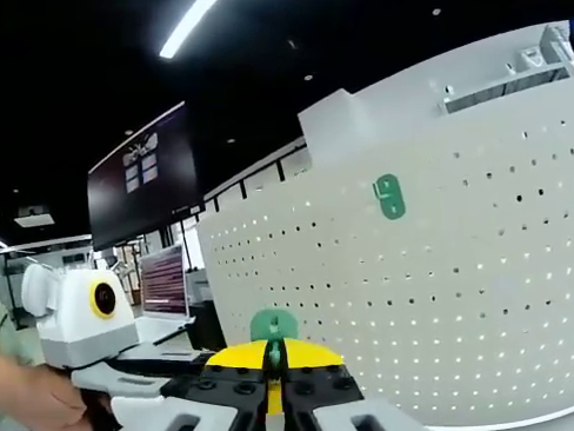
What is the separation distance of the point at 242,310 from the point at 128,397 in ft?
1.141

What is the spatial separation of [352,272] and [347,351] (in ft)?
0.364

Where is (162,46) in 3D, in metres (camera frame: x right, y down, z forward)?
(-0.878, -1.255, 1.346)

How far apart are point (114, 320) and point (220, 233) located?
310mm

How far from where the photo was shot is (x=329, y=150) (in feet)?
9.297

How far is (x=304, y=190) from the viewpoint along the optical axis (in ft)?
1.005

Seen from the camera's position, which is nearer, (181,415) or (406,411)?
(181,415)

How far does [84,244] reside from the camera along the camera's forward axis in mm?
4496

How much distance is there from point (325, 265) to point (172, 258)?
2.051 ft

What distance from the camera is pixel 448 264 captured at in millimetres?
200

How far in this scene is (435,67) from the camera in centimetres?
198.6

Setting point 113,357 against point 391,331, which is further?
point 391,331

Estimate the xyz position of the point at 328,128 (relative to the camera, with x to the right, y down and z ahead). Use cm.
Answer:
(50.5, -102.7, 281.7)

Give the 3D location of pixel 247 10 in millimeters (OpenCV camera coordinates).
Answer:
(-295, -1758, 1568)

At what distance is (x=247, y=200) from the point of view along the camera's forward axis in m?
0.378

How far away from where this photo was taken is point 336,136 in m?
2.760

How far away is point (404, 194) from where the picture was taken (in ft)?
0.742

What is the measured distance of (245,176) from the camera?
455.3 cm

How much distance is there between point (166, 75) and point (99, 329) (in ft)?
8.655

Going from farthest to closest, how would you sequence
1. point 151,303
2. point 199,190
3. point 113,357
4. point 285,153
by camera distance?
point 285,153
point 151,303
point 199,190
point 113,357

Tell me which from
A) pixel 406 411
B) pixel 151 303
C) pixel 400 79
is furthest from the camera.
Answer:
pixel 400 79

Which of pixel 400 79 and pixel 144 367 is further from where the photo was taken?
pixel 400 79

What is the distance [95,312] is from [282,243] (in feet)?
0.827
